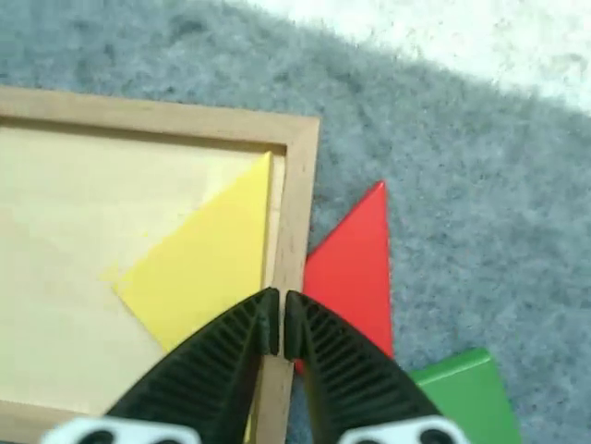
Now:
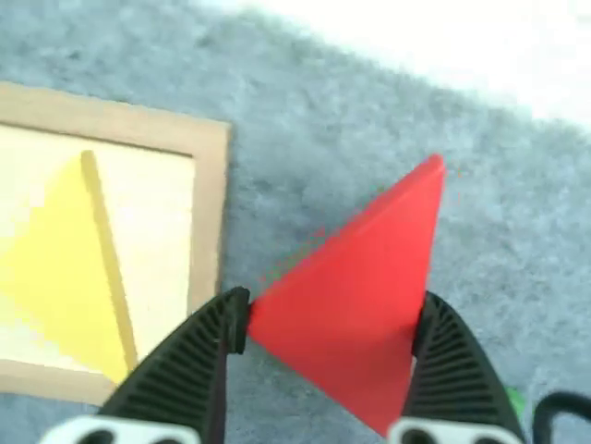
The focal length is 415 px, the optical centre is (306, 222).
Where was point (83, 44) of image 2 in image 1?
[175, 82]
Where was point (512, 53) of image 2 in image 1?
[524, 79]
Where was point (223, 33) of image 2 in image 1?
[291, 71]
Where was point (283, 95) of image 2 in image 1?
[340, 118]
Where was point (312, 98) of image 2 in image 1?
[364, 120]
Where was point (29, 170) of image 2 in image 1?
[110, 188]
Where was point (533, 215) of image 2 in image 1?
[567, 217]
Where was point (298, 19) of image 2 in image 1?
[352, 59]
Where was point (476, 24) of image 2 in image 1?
[492, 58]
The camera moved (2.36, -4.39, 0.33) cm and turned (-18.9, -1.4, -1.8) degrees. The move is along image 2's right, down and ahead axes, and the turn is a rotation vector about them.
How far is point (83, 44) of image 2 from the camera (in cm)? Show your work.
Match in image 1: (175, 82)
Lens distortion: small
With the camera's turn undone = (175, 82) rotated by (18.9, 1.4, 1.8) degrees = (169, -100)
Parallax in y = -100 − 44 = -144 px
Pixels from centre = -100 − 222 = -322 px
Depth = (focal length × move down − pixels from centre × move ahead) ÷ parallax = (415 × (-4.39) − (-322) × 0.33) ÷ (-144) = (-1821.85 − (-106.26)) ÷ (-144) = -1715.59 ÷ (-144) = 11.9 cm
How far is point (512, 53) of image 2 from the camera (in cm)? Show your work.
Match in image 1: (524, 79)
Lens distortion: small
With the camera's turn undone = (524, 79) rotated by (18.9, 1.4, 1.8) degrees = (590, -96)
Parallax in y = -96 − 53 = -149 px
Pixels from centre = -96 − 222 = -318 px
Depth = (focal length × move down − pixels from centre × move ahead) ÷ parallax = (415 × (-4.39) − (-318) × 0.33) ÷ (-149) = (-1821.85 − (-104.94)) ÷ (-149) = -1716.91 ÷ (-149) = 11.5 cm
